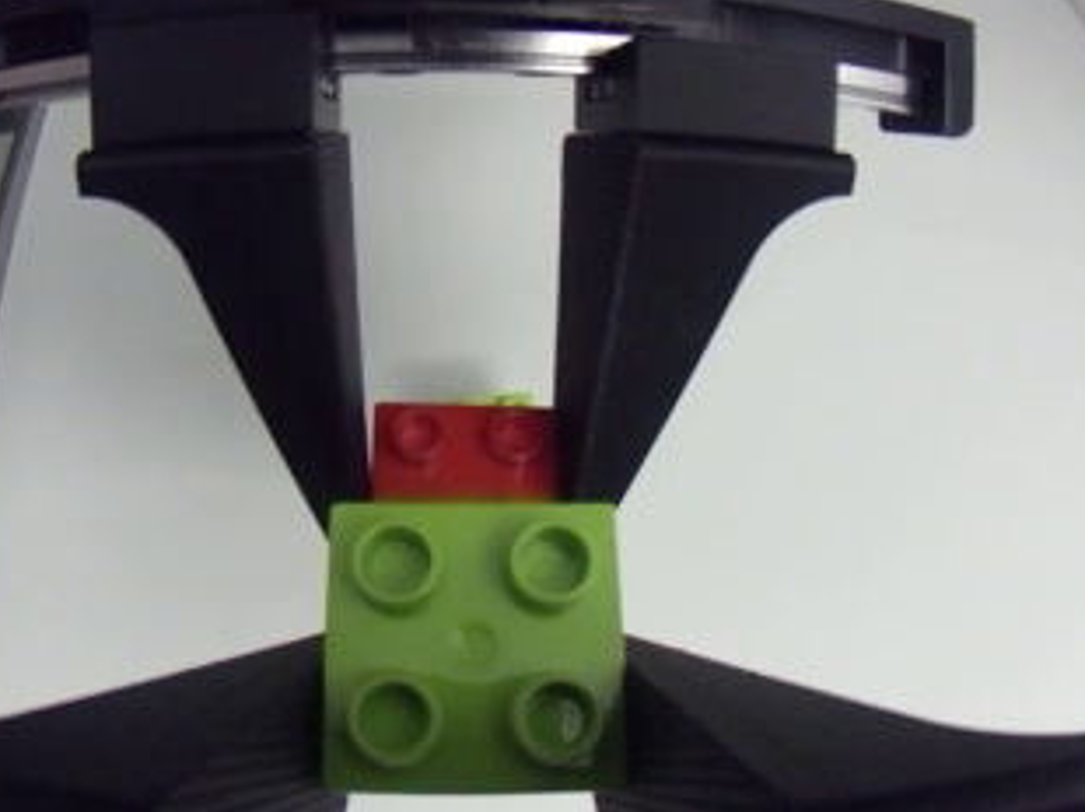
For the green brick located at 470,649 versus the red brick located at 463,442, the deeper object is the red brick.
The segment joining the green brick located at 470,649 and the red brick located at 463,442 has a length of 55 mm.
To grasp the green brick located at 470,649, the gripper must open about 32 mm.
